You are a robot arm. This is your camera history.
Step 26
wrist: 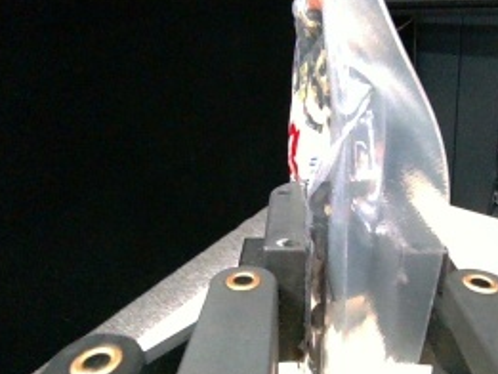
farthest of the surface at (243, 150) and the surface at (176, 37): The surface at (243, 150).
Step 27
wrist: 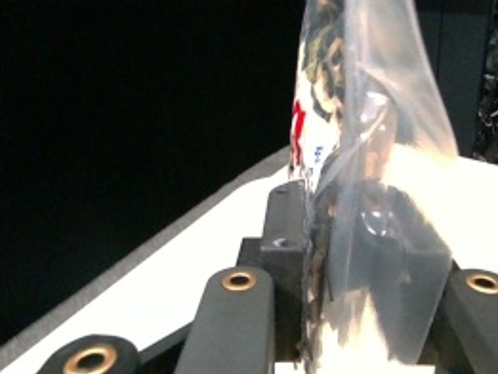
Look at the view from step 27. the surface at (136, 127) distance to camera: 92 centimetres.
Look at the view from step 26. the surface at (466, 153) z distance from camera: 116 centimetres.
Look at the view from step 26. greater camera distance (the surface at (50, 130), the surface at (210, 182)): The surface at (210, 182).
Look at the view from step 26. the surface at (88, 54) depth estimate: 80 centimetres.
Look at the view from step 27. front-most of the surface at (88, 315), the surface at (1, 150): The surface at (88, 315).
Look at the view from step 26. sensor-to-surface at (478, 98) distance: 106 centimetres.
